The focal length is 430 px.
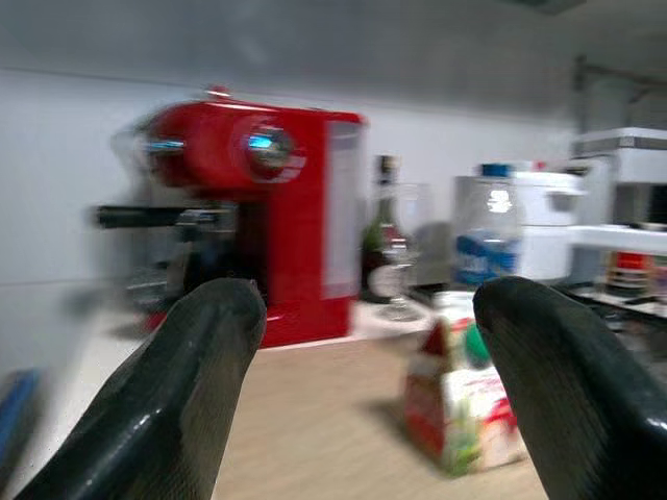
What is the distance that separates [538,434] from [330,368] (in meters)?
0.375

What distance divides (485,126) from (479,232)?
553mm

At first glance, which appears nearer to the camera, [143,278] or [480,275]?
[480,275]

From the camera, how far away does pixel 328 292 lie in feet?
1.691

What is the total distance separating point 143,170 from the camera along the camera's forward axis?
1.917ft

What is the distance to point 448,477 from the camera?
0.273 m

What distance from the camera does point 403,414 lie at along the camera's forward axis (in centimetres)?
32.7

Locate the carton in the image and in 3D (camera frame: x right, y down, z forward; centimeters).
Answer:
(460,402), at (8.0, 9.7, 27.3)

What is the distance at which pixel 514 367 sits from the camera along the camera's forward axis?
8.6 cm

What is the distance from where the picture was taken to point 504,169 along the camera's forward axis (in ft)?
1.288

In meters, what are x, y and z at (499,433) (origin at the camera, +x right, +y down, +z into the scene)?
(0.108, 0.120, 0.279)

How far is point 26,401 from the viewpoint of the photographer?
51.7cm

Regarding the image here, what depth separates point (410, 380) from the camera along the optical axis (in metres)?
0.322

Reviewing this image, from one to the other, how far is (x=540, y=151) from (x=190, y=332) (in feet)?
3.308

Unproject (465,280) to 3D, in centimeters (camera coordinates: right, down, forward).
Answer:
(12.1, 2.7, 39.8)

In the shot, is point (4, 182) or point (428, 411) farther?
point (4, 182)

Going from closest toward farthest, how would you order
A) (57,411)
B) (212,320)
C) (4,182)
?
(212,320) < (57,411) < (4,182)

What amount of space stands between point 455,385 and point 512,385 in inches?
7.86
